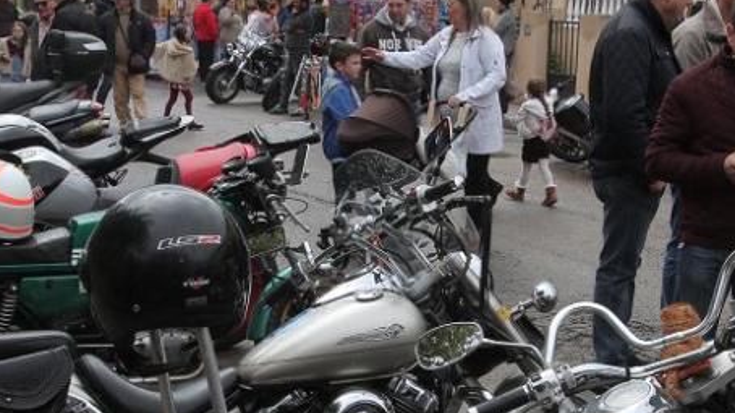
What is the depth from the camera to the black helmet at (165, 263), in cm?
197.9
